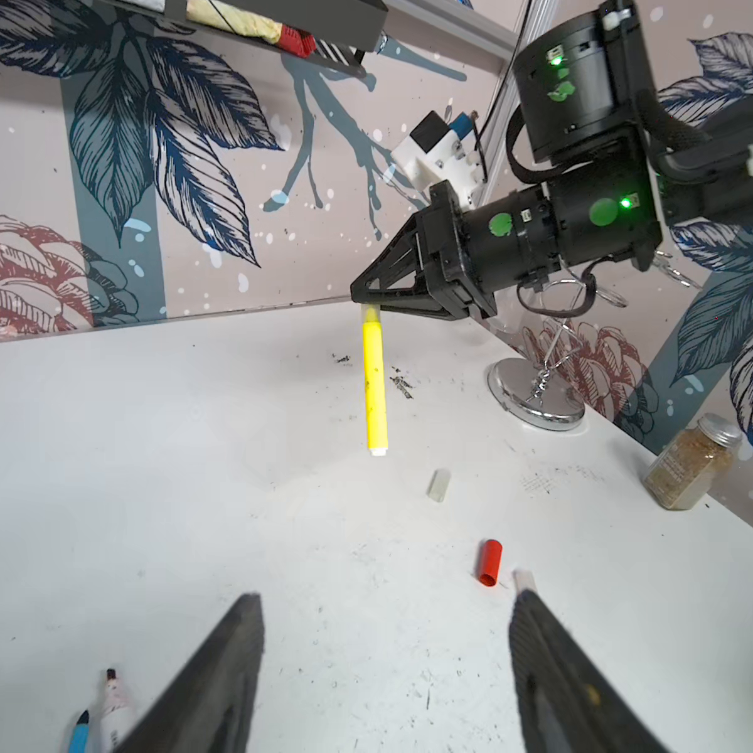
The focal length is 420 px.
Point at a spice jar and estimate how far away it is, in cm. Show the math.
Location: (691, 462)
Opposite edges: (659, 504), (725, 420)
Span in the image = √((725 - 659)² + (504 - 420)²) = 107 px
True span ≈ 12.1 cm
Depth = focal length × true span / span in the image = 420 × 12.1 / 107 = 47.5 cm
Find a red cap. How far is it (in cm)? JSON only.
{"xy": [489, 562], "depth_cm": 38.4}
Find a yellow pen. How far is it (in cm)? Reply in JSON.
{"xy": [375, 384], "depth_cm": 33.4}
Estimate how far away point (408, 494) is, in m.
0.439
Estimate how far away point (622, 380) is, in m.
0.703
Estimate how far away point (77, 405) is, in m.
0.416
